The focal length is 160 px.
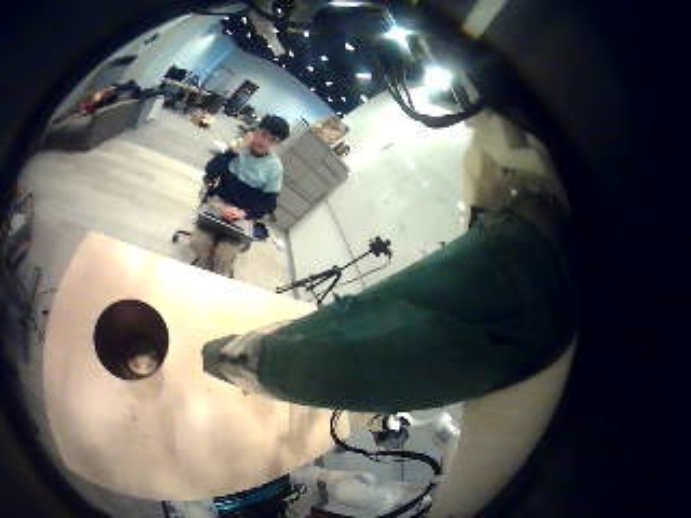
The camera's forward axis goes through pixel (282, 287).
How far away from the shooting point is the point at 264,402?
47.8 centimetres

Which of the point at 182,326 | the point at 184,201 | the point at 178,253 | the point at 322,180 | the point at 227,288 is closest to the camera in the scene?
the point at 182,326

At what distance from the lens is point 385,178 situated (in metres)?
1.404

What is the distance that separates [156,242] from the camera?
1.119m

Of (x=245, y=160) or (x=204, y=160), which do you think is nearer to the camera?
(x=245, y=160)

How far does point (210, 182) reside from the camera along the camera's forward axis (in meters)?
0.874

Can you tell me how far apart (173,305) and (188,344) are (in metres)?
0.126

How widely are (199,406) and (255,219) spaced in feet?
3.809

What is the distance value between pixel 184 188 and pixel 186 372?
2081 mm

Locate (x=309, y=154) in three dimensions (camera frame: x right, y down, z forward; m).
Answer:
(0.283, -1.555, 1.537)

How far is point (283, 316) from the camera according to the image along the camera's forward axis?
0.738 meters

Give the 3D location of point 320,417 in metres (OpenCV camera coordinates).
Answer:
(0.158, 0.591, 0.594)

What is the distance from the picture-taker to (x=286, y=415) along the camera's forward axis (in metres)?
0.500

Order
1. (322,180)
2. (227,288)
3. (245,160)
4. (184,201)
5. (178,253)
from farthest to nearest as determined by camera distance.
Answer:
(322,180), (184,201), (178,253), (245,160), (227,288)

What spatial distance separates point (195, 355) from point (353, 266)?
1.492 meters

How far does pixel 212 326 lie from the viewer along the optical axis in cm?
48.8

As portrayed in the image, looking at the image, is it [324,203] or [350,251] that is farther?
[324,203]

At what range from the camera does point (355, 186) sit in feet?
5.632

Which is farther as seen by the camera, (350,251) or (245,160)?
(350,251)

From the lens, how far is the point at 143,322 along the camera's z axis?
219 millimetres

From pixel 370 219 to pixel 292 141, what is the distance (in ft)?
3.996

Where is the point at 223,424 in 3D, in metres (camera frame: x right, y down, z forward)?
(-0.180, 0.398, 0.358)

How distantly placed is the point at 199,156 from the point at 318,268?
268.9 cm
